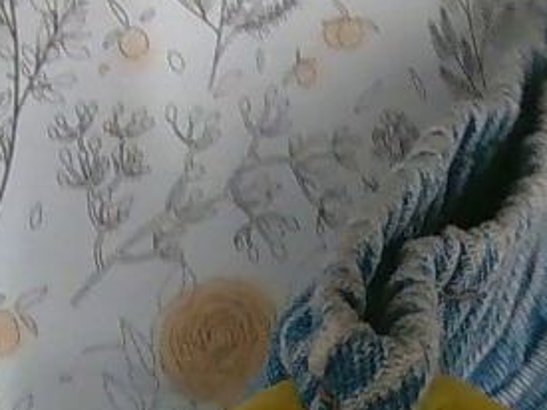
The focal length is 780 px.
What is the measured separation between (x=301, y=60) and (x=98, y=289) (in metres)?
0.095

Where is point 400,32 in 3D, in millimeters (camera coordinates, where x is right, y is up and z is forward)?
(43, 58, 257)

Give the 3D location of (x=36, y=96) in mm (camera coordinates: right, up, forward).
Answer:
(-69, 32, 233)

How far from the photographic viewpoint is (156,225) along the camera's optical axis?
9.65 inches

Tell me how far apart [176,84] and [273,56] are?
0.106 feet

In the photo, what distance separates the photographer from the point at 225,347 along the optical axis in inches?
10.04

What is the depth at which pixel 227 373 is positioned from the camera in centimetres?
25.6

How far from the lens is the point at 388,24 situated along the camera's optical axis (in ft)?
0.838

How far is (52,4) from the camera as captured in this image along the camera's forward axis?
23.0 centimetres

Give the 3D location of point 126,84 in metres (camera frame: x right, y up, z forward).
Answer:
(-0.044, 0.037, 0.238)

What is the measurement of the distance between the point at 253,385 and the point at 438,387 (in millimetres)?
176

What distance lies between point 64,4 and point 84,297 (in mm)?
88

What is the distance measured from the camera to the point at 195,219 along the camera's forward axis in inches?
9.76

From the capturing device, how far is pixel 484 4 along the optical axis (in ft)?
0.862

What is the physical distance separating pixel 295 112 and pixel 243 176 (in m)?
0.027

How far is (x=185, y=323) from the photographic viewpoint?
0.251 meters

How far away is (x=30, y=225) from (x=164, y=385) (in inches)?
2.53

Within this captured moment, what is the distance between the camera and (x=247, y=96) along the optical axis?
0.811 feet
